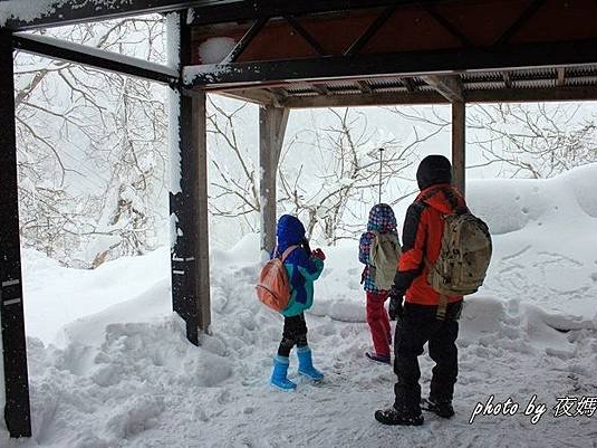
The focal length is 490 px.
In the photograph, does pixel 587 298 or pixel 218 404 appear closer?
pixel 218 404

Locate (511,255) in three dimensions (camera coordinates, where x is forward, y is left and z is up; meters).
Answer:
(7.86, -3.40, -0.50)

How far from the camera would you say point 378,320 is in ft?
15.9

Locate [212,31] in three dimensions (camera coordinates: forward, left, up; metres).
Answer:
(5.31, 0.92, 2.06)

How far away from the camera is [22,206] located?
1331 centimetres

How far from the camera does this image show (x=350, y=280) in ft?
23.4

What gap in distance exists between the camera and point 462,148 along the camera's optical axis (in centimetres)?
621

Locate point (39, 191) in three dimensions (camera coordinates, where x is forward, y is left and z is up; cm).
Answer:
(1335, 698, 87)

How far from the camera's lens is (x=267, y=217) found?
298 inches

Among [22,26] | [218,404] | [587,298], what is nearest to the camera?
[22,26]

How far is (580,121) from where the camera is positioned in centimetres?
1663

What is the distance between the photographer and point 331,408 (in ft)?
12.9

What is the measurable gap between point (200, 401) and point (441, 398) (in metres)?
1.89

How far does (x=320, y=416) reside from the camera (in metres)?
3.82

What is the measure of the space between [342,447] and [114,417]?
5.31 feet

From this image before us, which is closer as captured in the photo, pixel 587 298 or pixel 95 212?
pixel 587 298

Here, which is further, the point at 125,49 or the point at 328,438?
the point at 125,49

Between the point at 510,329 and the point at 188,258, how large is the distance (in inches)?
141

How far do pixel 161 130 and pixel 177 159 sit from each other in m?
10.2

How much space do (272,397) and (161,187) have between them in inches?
548

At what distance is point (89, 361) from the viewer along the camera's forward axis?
4151 millimetres

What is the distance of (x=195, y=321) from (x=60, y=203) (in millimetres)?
10656

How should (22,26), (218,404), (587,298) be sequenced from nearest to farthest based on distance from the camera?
(22,26) → (218,404) → (587,298)
